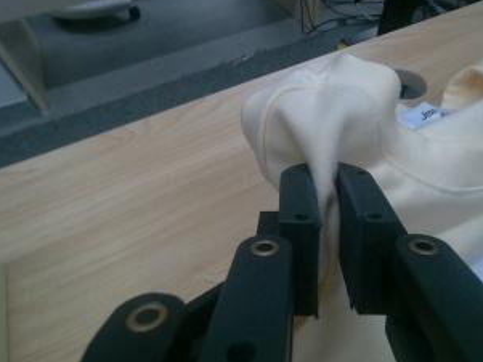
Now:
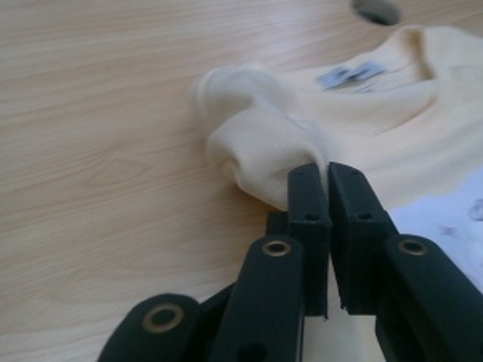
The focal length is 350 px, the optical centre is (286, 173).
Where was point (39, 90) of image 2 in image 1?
[130, 226]
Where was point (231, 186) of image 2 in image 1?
hidden
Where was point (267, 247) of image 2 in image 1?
on the gripper
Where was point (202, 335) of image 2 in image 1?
on the gripper
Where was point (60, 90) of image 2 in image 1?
[146, 222]
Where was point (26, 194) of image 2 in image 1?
hidden
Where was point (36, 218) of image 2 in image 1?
hidden
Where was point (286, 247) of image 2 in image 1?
on the gripper
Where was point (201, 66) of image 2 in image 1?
[255, 176]
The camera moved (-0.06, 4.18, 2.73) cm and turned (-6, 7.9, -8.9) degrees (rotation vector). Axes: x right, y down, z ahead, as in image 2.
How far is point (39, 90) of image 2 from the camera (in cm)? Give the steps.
Same point in image 1: (130, 226)
Lens distortion: small
Without the rotation = (130, 226) rotated by (6, -7.9, 8.9) degrees = (65, 161)
Parallax in y = 161 - 90 = 71 px
Pixels from centre = 161 - 173 = -12 px
Depth = (focal length * move down - pixels from centre * move ahead) / parallax = (350 * 4.18 - (-12) * 2.73) / 71 = (1463 - (-32.76)) / 71 = 1495.76 / 71 = 21.1 cm
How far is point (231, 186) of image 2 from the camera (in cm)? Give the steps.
Same point in image 1: hidden, so can't triangulate
Depth ~ 19.3 cm
